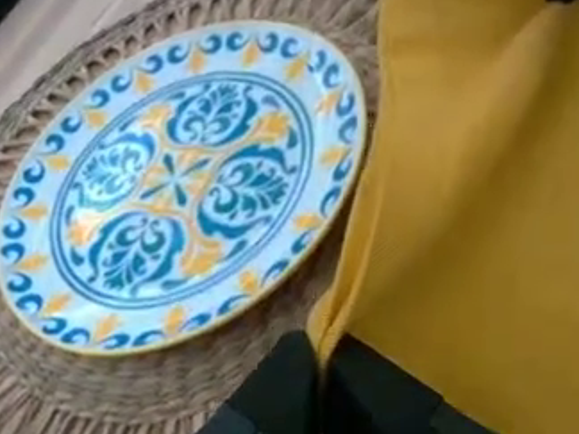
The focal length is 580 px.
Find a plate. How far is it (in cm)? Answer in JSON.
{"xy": [179, 188], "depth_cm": 29.6}
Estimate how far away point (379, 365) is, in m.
0.086
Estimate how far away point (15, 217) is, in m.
0.323
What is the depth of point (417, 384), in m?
0.079
